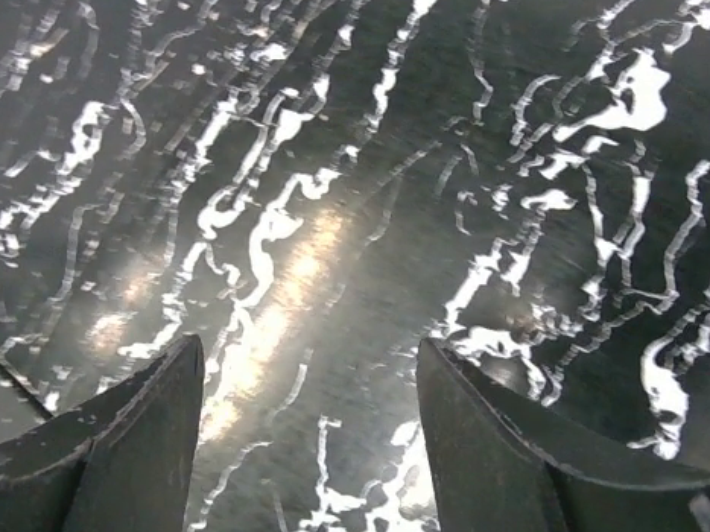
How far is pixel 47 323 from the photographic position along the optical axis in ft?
1.355

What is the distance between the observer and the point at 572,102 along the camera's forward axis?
31.0cm

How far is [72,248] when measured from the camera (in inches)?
16.18

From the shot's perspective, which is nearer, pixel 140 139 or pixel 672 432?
pixel 672 432

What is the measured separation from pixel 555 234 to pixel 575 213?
1.4 centimetres

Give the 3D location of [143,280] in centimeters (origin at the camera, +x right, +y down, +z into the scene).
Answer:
(-14.1, 1.0, 38.8)

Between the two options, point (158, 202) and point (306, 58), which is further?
point (158, 202)

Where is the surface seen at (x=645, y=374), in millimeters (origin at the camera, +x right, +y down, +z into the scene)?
(137, 51, 288)

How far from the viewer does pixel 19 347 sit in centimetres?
42.1

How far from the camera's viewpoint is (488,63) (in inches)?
12.80

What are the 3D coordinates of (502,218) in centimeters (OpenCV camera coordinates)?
(7.6, -2.5, 31.6)

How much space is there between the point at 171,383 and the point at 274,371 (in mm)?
243

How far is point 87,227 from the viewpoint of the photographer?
408 millimetres

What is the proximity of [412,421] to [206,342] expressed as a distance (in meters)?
0.137

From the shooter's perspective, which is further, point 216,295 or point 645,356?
point 216,295

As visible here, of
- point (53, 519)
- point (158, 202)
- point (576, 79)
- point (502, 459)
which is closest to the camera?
point (53, 519)

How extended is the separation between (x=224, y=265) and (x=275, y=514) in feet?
0.499

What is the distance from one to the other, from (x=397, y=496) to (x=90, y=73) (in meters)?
0.353

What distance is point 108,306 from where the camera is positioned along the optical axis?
1.298 feet

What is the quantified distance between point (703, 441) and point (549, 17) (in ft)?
0.723

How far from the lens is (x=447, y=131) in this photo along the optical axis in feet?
1.080

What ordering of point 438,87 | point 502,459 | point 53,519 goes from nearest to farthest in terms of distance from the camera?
point 53,519 → point 502,459 → point 438,87

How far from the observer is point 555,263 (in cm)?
30.5
